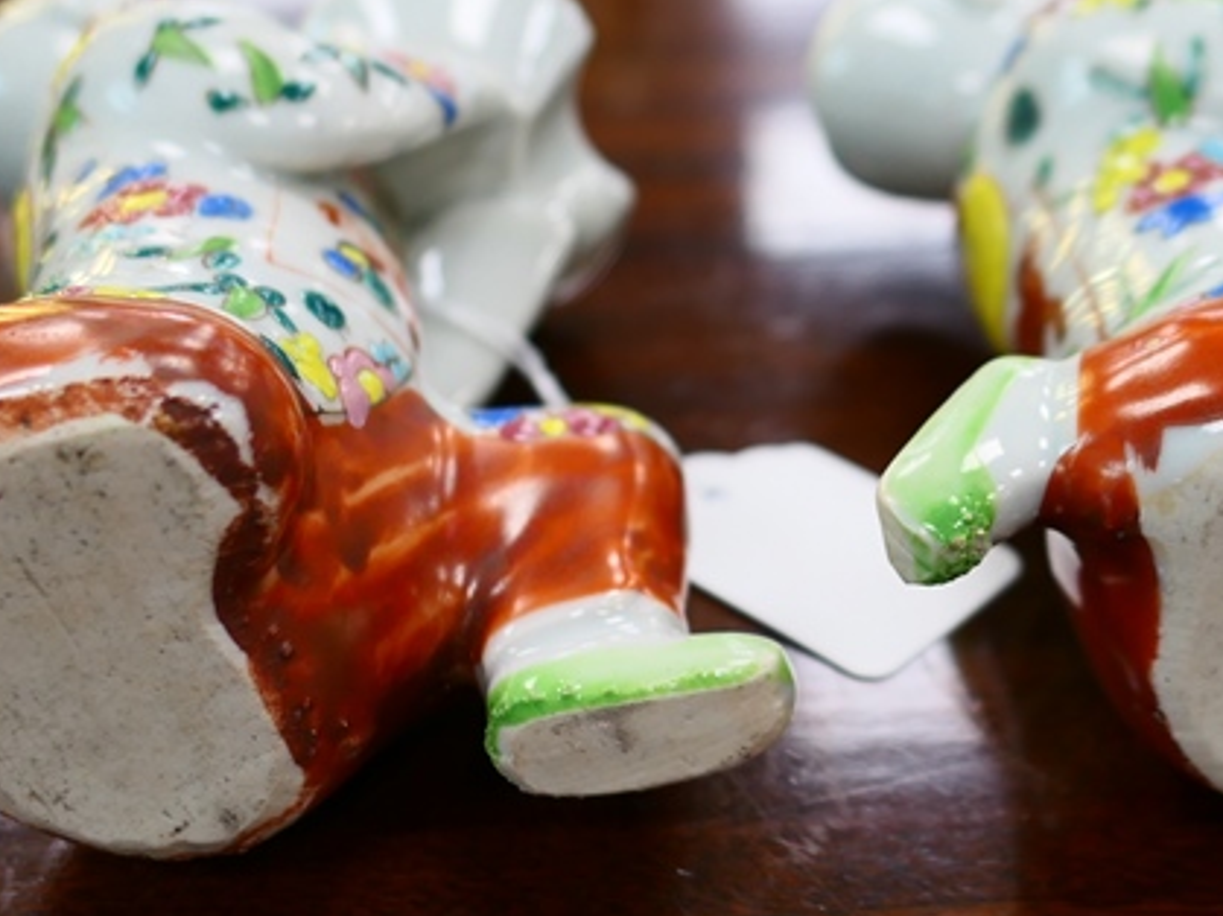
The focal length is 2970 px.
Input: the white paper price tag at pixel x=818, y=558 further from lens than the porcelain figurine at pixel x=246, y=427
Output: Yes
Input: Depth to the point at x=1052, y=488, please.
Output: 334 mm
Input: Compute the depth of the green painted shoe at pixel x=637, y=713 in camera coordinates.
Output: 331 mm
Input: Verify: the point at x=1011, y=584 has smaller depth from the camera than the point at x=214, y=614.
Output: No
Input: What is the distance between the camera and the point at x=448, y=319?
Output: 424 mm
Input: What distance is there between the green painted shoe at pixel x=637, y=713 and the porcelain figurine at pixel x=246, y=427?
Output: 54 mm
